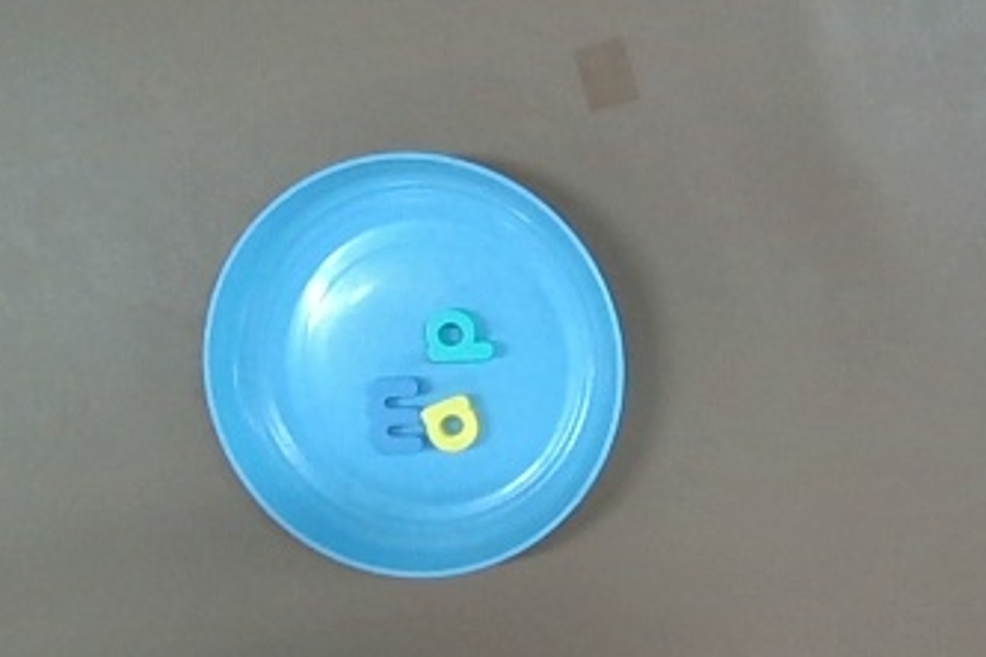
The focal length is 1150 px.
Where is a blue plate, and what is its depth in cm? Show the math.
Position in the image: (413, 329)
Edges: (414, 152), (414, 575)
Span in the image = 575 - 152 = 423 px
Actual span ≈ 19.8 cm
Depth = focal length · actual span / span in the image = 1150 · 19.8 / 423 = 53.8 cm
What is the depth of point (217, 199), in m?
0.55
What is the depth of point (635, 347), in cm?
54.8
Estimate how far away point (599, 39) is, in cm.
53.0
